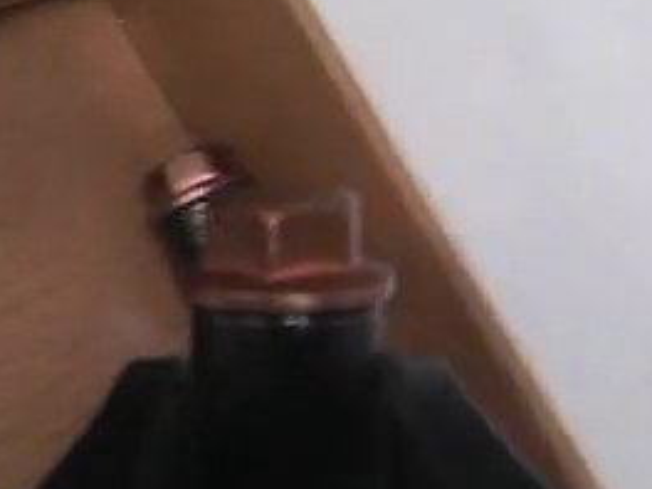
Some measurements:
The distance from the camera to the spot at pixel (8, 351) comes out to 7.2 in.
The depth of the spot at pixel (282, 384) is 4.0 in.
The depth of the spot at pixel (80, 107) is 7.7 in.
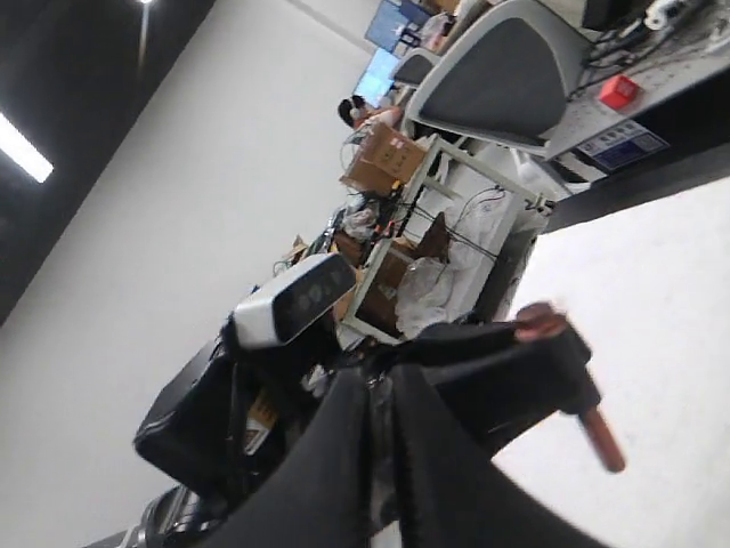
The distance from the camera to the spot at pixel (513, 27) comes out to 45.7 in.
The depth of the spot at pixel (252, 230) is 151.6 in.
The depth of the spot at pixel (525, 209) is 108.6 in.
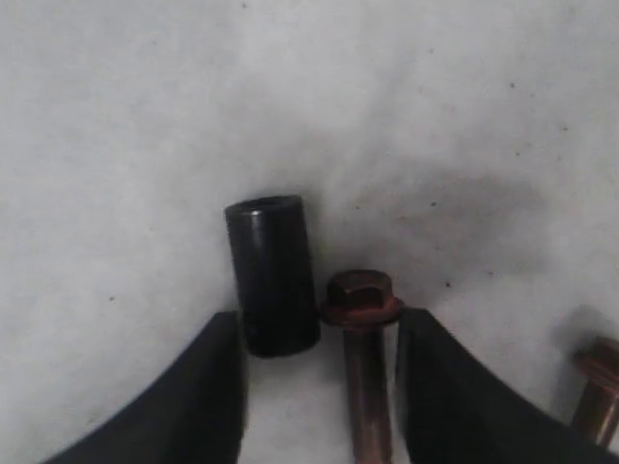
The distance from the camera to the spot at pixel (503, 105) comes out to 5.1 in.
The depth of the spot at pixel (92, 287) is 5.0 in.
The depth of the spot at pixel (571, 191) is 5.3 in.
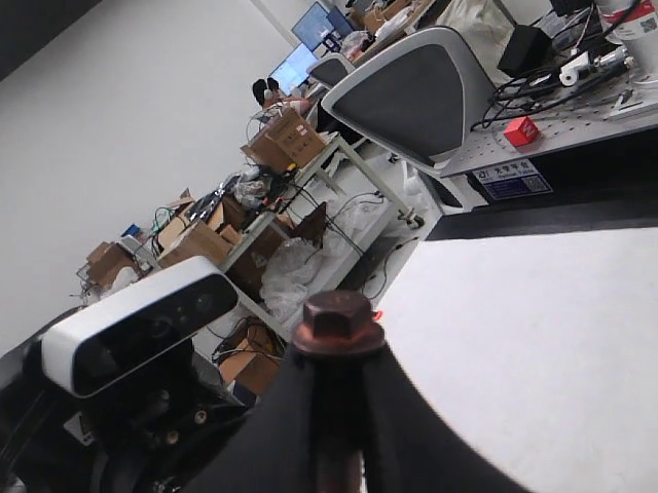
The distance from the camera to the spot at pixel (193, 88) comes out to 152.9 in.
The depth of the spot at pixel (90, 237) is 135.6 in.
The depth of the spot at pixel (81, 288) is 133.4 in.
